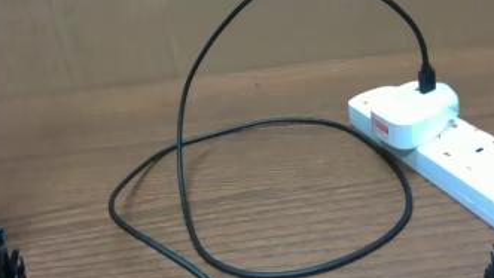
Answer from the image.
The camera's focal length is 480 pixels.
Measured sideways from the fingers, the position of the charger at 412,115 is 11.5 centimeters right.
The approach-axis offset between the TCP and the charger at 412,115 is 26.8 centimeters.
With respect to the gripper tips, the lateral displacement of the socket at 493,171 is 16.3 centimeters right.
The range from the camera to the socket at 493,171 is 34.7 centimeters.
